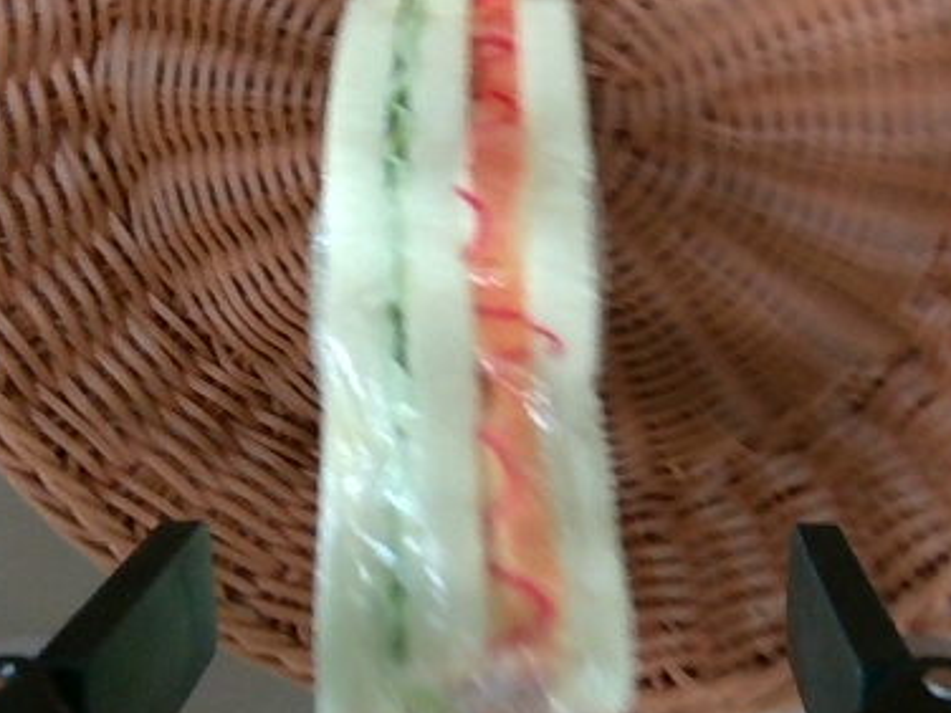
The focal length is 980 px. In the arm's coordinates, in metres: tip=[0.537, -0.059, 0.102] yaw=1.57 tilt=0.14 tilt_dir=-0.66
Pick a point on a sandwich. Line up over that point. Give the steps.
Sandwich: at (461, 463)
Going straight down, the gripper lands at: (508, 539)
Error right in the picture ≈ -0.008 m
Error up in the picture ≈ 0.014 m
Picture right, in the arm's axes = (cos(yaw), sin(yaw)) = (cos(1.57), sin(1.57)) = (0.001, 1.000)
Picture up, in the arm's axes = (-sin(yaw), cos(yaw)) = (-1.000, 0.001)
Move = error right × picture right + error up × picture up = -0.008 × (0.001, 1.000) + 0.014 × (-1.000, 0.001) = (-0.014, -0.008) m
New position = tip + move = (0.537, -0.059) + (-0.014, -0.008) = (0.523, -0.067) m
Distance to move = √((-0.014)² + (-0.008)²) = 0.016 m
Already lined up (within 0.02 m)? 0.016 < 0.02, so yes
